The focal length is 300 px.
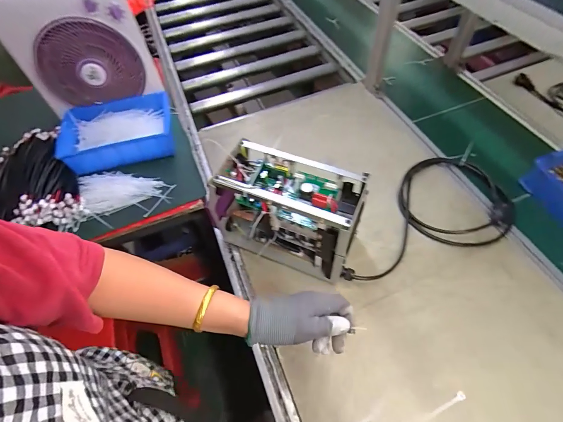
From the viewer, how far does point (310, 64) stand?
47.93 inches

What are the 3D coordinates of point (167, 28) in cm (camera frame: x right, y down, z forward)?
(-53.2, -85.8, 142.5)

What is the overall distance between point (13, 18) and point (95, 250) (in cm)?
74.8

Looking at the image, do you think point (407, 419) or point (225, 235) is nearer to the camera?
point (407, 419)

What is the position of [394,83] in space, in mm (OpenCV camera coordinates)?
(397, -449, 1041)

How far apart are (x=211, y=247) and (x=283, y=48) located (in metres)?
0.88

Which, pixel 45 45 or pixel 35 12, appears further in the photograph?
pixel 45 45

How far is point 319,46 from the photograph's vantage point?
1251mm

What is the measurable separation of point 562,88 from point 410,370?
106.8 cm

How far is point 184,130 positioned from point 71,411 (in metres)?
0.84

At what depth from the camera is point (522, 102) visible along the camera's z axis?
99.4 centimetres

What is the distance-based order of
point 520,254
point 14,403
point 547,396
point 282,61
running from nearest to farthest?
point 14,403 → point 547,396 → point 520,254 → point 282,61

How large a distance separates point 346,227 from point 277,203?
4.98 inches

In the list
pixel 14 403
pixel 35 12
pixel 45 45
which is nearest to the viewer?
pixel 14 403

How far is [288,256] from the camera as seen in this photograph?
700 millimetres

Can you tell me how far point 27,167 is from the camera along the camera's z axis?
35.92 inches

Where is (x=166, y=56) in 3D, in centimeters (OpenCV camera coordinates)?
(-46.3, -62.6, 122.5)

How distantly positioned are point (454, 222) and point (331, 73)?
0.75 metres

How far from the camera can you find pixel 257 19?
1.41 metres

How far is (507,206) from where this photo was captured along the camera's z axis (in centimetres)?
74.4

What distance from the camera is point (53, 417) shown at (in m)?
0.23

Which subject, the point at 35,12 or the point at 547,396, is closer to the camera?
the point at 547,396

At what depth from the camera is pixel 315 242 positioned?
0.59m
